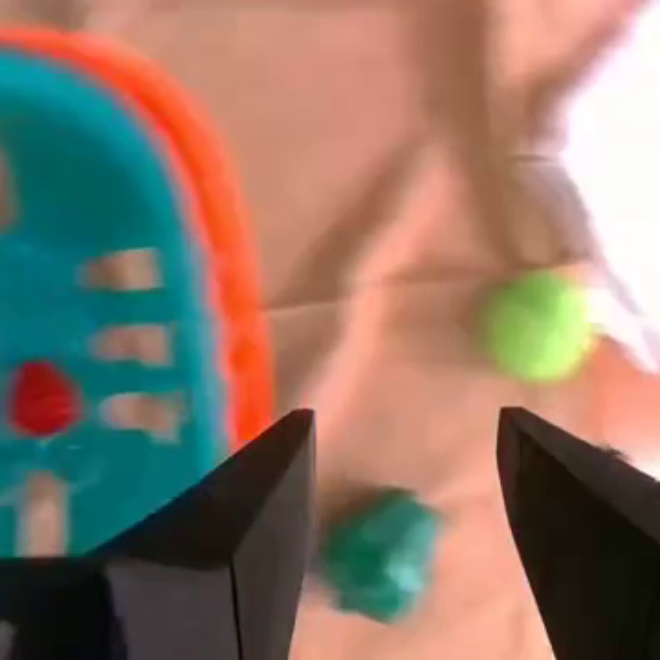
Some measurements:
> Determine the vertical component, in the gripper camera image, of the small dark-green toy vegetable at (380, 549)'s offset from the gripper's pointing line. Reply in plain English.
You need 0.114 m down.
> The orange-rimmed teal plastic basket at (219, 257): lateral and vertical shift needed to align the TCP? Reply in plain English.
It needs 0.047 m to the left and 0.018 m up.
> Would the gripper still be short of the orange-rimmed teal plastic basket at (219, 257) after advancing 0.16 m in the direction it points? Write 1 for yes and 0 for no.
0
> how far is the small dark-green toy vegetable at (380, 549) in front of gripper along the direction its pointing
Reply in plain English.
Roughly 0.102 m ahead of the tips.
